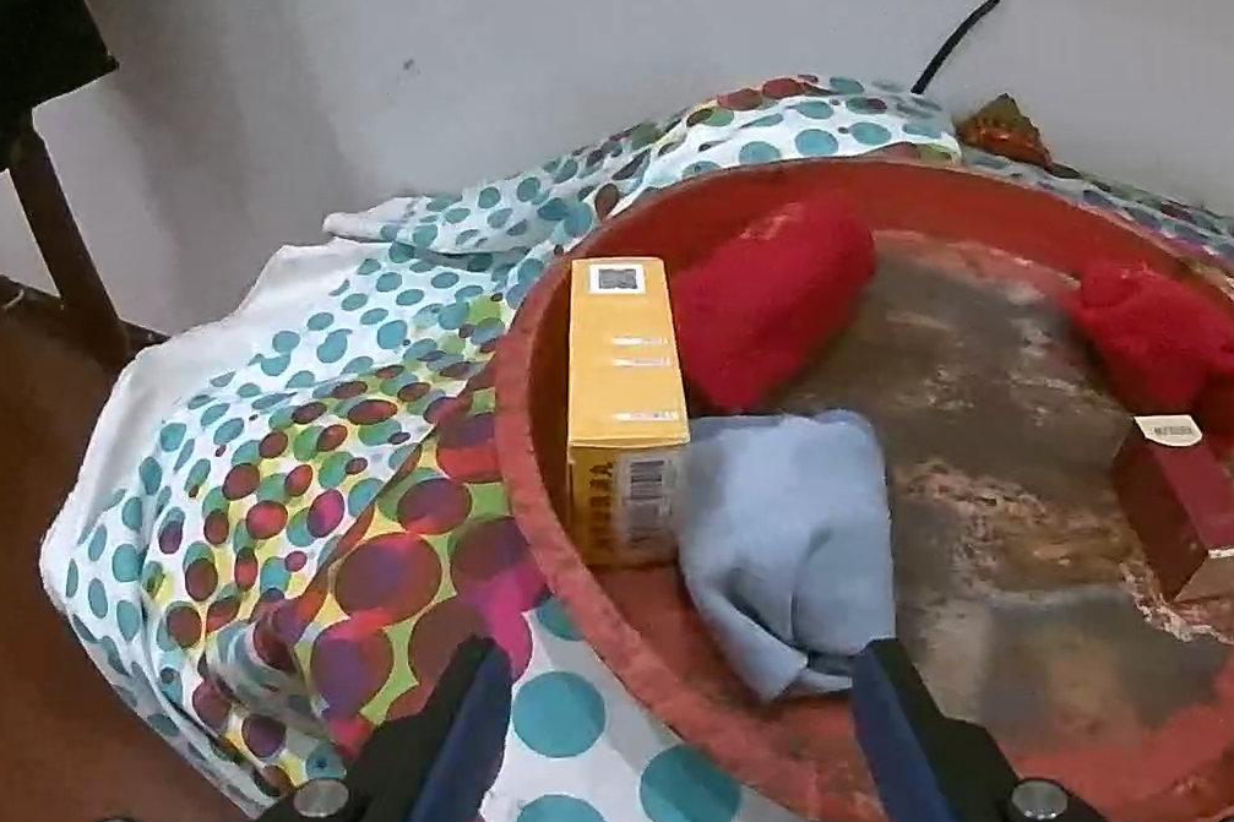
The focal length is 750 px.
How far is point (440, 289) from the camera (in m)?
0.59
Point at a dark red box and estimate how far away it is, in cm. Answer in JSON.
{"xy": [1181, 510], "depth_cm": 20.5}
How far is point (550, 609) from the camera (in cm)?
21.0
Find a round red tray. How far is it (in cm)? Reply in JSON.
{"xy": [558, 546], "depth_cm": 17.8}
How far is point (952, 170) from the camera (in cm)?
34.6
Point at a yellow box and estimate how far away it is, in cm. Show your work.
Location: (624, 411)
Edge pixels: (565, 414), (688, 414)
Size in pixels = 688 - 565 = 123 px
Actual size ≈ 3.1 cm
Depth = focal length · actual size / size in pixels = 750 · 3.1 / 123 = 18.9 cm
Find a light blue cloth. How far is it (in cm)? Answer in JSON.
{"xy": [791, 546], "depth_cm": 16.9}
